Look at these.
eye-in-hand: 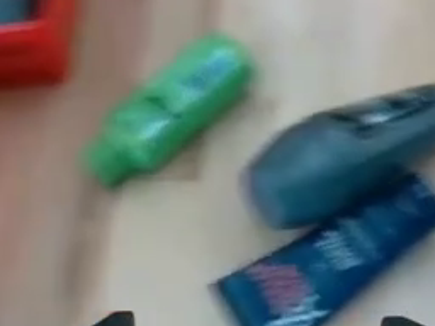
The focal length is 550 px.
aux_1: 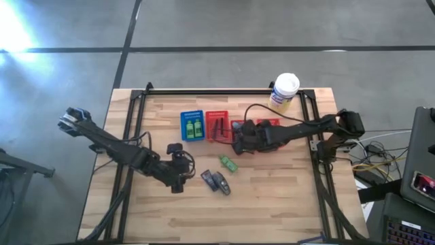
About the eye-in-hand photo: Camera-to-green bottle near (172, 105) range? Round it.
27 centimeters
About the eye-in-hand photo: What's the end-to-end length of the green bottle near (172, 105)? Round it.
10 centimeters
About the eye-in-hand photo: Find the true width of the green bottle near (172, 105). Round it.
4 centimeters
